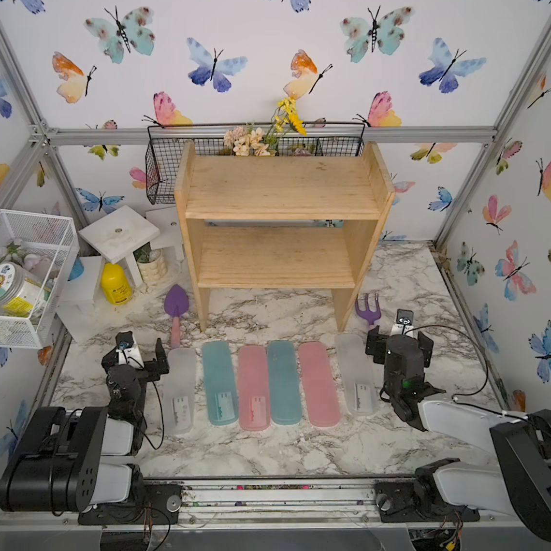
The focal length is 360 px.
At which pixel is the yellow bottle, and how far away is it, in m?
(115, 284), 0.994 m
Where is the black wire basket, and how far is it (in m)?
(161, 160), 0.988 m
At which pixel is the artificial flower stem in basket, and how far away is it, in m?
(27, 260), 0.766 m
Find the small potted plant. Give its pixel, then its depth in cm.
(151, 263), 106.5 cm
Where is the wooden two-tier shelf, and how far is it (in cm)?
(215, 194), 73.0 cm
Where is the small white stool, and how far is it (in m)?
(117, 236), 0.942 m
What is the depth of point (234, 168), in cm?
79.1
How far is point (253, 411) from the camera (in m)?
0.86
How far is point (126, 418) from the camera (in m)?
0.71
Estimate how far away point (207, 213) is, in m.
0.69
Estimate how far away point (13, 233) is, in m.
0.80
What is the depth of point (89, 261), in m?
0.98
